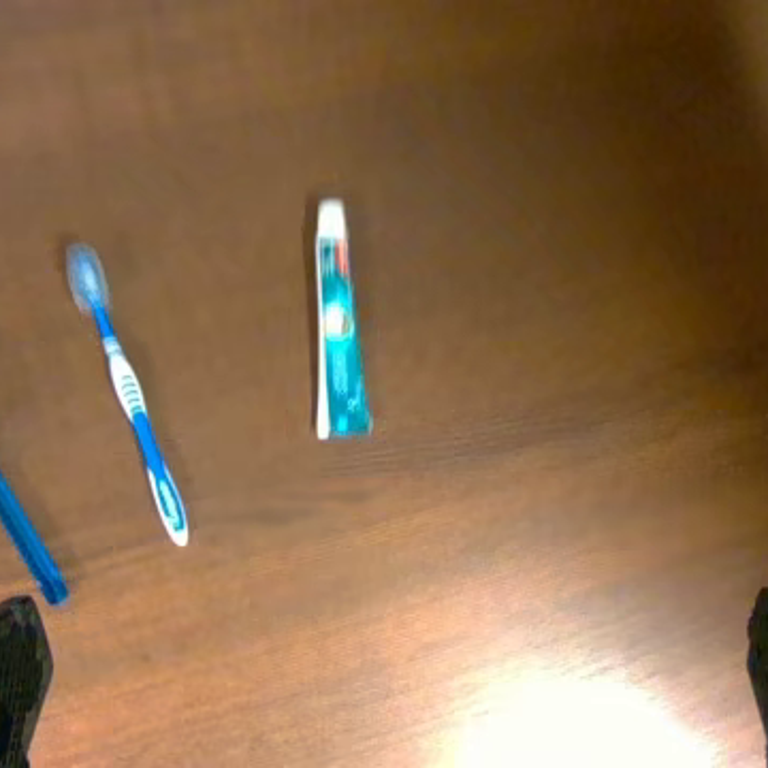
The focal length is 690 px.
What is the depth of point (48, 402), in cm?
41.5
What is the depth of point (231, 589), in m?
0.416
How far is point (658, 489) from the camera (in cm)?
46.8
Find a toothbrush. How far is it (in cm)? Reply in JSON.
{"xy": [84, 265], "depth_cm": 40.5}
